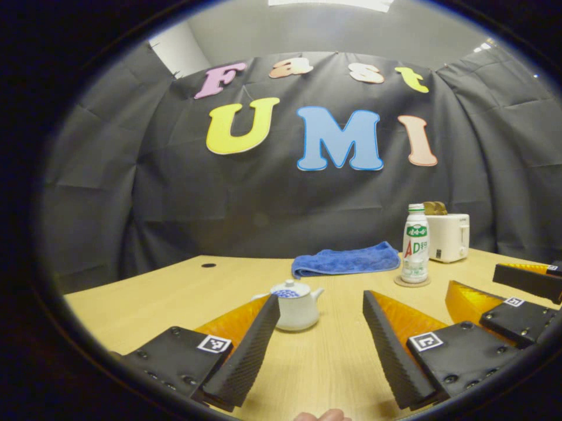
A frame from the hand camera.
Now determine: the folded blue towel @ <345, 261> or the point at <280, 345>, which is farther from the camera?
=> folded blue towel @ <345, 261>
Now determine: the small round white teapot @ <295, 306> or the point at <397, 332>, which is farther from the camera?
=> small round white teapot @ <295, 306>
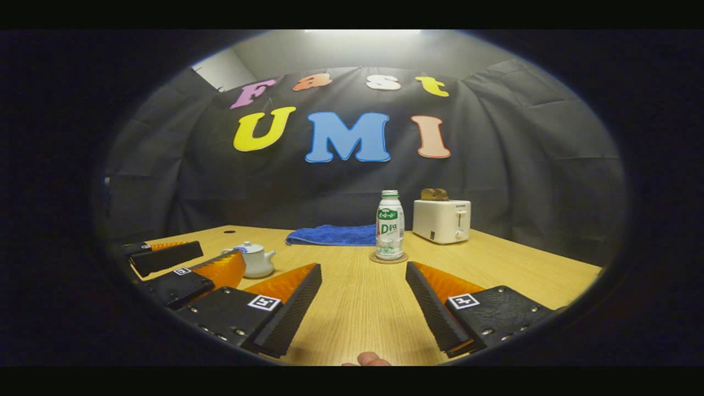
Now determine: the point at <444, 257> or the white toaster @ <441, 220>, which is farther from the camera?
=> white toaster @ <441, 220>
Now determine: the round brown coaster @ <388, 259> or the point at <316, 92>, which is farther from the camera?
=> point at <316, 92>
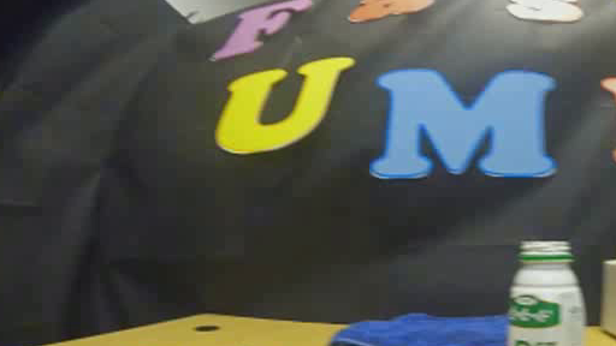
Now determine: the point at <475, 242> or the point at <410, 87>, which is farther from the camera?
=> point at <410, 87>
Now determine: the point at <250, 269> or the point at <360, 251>, which is farther from the camera?
=> point at <250, 269>
